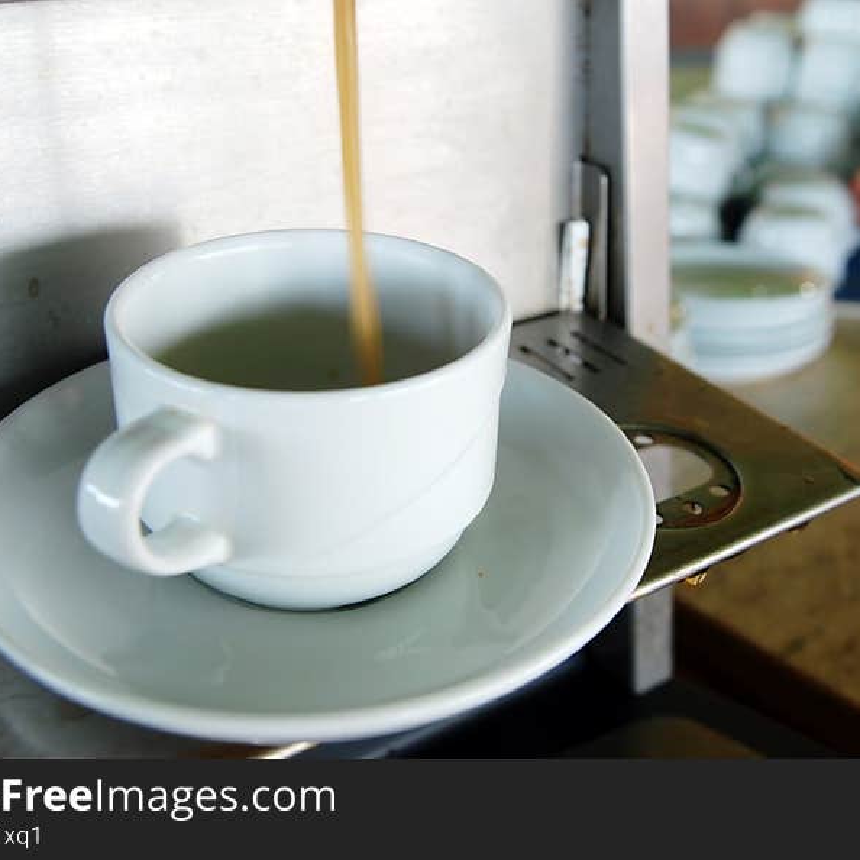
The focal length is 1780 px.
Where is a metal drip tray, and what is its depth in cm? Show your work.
Location: (698, 426)
Edges: (524, 322), (797, 527)
Apparent size = sqrt((797 - 524)**2 + (527 - 322)**2) = 341 px
Physical size ~ 9.4 cm
Depth = focal length * physical size / apparent size = 1780 * 9.4 / 341 = 49.1 cm
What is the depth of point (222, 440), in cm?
38.3
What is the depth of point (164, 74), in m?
0.468
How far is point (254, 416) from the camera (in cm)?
38.0
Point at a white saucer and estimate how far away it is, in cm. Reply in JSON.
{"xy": [298, 658], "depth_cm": 39.6}
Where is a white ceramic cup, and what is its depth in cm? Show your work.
Location: (298, 445)
Edges: (78, 494), (507, 349)
Apparent size = sqrt((507 - 78)**2 + (494 - 349)**2) = 453 px
Physical size ~ 10.1 cm
Depth = focal length * physical size / apparent size = 1780 * 10.1 / 453 = 39.7 cm
